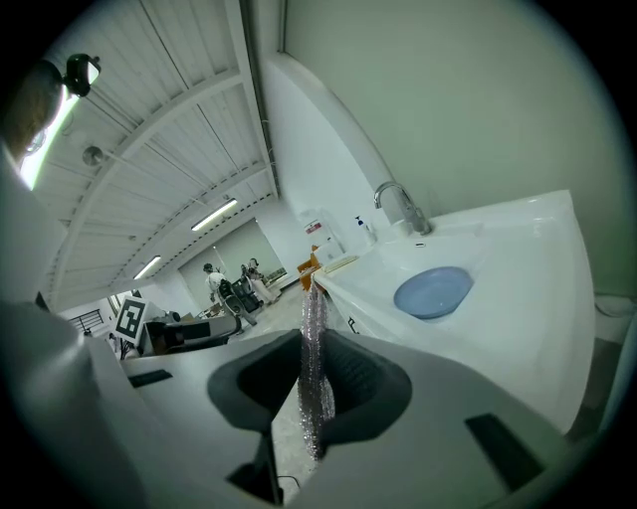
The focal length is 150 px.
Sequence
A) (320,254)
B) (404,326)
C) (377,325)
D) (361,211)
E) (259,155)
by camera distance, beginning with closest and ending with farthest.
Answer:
(404,326) < (377,325) < (361,211) < (320,254) < (259,155)

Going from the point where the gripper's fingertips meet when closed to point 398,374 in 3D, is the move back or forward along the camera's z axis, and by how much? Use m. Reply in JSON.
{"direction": "back", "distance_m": 0.058}

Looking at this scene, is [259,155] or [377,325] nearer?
[377,325]

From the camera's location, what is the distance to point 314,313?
107 mm

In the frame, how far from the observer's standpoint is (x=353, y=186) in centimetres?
92.2

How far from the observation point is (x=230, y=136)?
5.478 feet

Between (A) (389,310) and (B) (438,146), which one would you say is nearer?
(A) (389,310)

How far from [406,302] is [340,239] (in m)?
1.309

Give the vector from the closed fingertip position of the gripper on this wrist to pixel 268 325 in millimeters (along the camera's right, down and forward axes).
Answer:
(-862, 1278, 2501)

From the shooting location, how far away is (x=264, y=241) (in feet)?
13.879

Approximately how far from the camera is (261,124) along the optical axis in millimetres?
1606

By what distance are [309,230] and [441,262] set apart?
1440 mm

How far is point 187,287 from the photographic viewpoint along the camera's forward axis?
3.723m

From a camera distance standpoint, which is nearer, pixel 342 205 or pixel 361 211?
pixel 361 211

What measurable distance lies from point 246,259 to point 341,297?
424.6 cm

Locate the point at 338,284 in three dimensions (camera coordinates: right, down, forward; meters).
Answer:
(0.091, 0.114, 0.559)

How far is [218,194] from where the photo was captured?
2.544 meters

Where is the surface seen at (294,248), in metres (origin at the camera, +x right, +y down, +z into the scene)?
(-0.588, -0.188, 4.264)

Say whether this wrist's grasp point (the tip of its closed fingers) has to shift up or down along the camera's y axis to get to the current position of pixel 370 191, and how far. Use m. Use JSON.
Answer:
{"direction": "up", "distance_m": 0.419}

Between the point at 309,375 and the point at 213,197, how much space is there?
3.361m

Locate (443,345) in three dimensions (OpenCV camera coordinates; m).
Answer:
(0.174, 0.123, 0.148)

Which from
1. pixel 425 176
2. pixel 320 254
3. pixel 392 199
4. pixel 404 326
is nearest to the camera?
pixel 404 326

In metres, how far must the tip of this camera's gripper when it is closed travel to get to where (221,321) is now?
0.147

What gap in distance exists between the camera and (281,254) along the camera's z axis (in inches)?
166.83

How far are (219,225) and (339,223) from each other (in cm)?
393.8

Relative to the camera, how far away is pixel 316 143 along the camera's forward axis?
3.295 ft

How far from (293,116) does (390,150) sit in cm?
92.8
